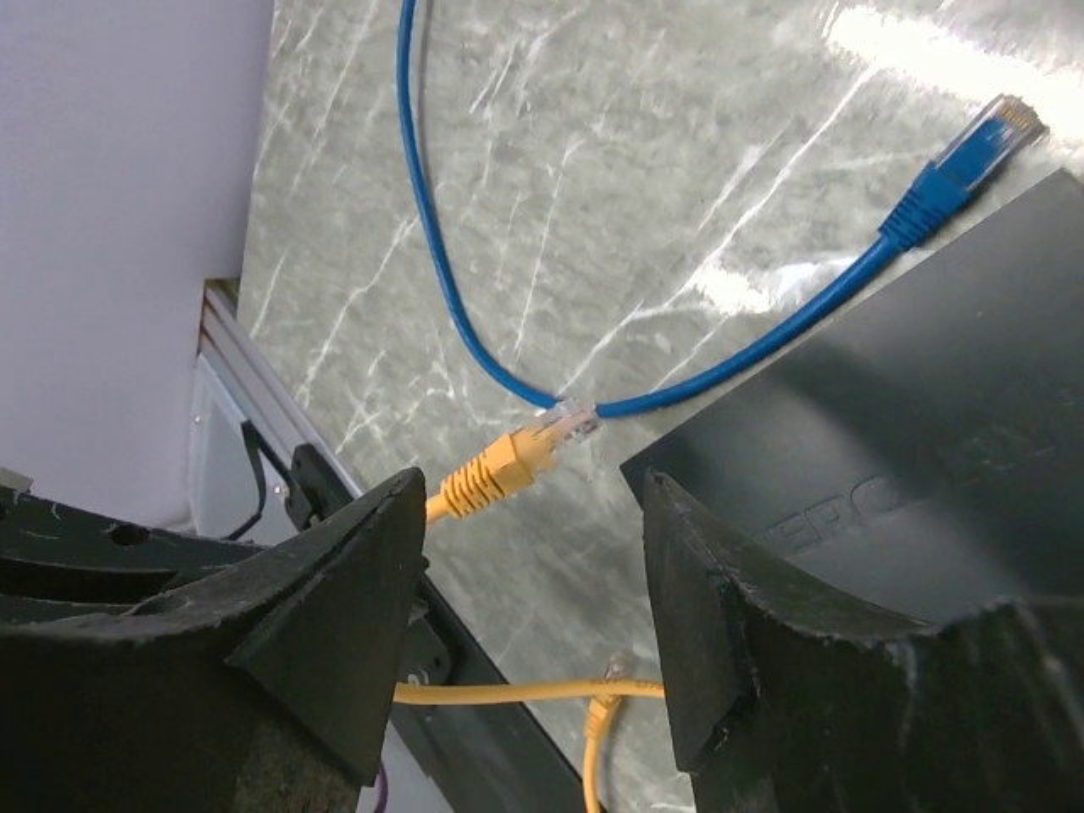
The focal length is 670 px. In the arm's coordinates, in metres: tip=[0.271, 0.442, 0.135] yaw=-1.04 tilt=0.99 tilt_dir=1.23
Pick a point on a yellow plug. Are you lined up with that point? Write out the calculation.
Yellow plug: at (520, 453)
Going straight down, the gripper lands at: (743, 424)
Gap right in the picture ≈ -0.009 m
Gap up in the picture ≈ 0.004 m
Picture right, in the arm's axes = (cos(yaw), sin(yaw)) = (cos(-1.04), sin(-1.04)) = (0.506, -0.862)
Picture up, in the arm's axes = (-sin(yaw), cos(yaw)) = (0.862, 0.506)
Move = gap right * picture right + gap up * picture up = -0.009 * (0.506, -0.862) + 0.004 * (0.862, 0.506) = (-0.001, 0.010) m
Target = tip + move = (0.271, 0.442) + (-0.001, 0.010) = (0.270, 0.452) m
Length of the move = sqrt((-0.001)^2 + 0.010^2) = 0.010 m
Lined up (within 0.02 m)? 0.010 < 0.02, so yes
